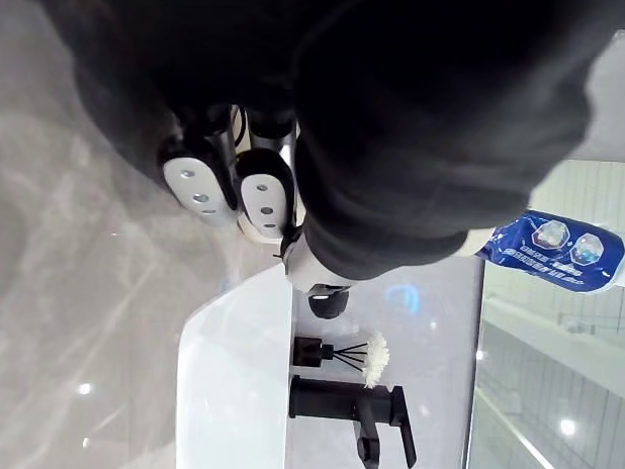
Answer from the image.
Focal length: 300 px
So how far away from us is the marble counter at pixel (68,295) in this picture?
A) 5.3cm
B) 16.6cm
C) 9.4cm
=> A
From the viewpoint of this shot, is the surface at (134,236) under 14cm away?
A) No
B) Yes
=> B
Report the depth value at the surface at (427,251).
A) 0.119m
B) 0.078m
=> B
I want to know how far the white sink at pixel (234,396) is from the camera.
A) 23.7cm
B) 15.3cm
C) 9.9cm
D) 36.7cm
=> D
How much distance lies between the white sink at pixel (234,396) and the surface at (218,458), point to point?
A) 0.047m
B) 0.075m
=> B
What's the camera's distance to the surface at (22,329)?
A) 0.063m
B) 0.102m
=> A
